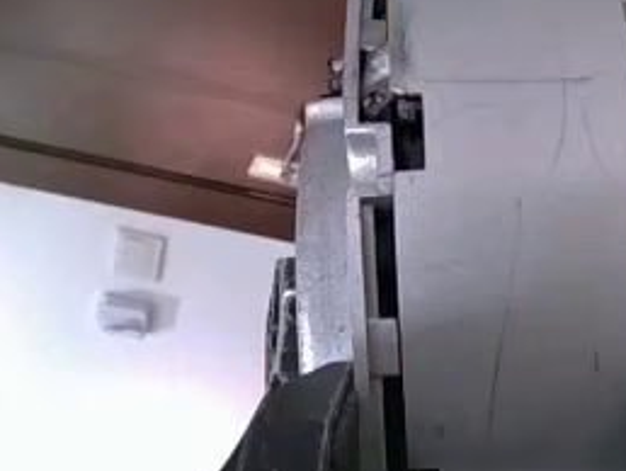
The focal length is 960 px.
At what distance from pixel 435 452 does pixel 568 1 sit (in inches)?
2.05

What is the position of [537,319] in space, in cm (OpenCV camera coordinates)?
(2.2, 0.8, 9.4)

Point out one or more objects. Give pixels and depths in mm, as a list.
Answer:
- silver lid [355, 234]: 99 mm

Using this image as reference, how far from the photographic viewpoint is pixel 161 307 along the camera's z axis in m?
1.337

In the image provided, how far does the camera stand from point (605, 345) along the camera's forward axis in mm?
93

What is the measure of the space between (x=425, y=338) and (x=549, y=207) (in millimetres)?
18

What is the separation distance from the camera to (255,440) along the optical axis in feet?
0.259

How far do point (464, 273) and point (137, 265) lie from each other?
1.262 m

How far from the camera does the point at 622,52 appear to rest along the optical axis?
0.333 feet

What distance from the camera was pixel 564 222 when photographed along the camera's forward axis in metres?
0.094

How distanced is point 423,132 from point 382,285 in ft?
0.057

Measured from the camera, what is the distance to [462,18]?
10.7 cm

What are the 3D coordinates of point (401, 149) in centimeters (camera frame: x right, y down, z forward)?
(1.0, -0.9, 10.5)

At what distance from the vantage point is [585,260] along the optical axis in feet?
0.306

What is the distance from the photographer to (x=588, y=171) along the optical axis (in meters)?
0.096
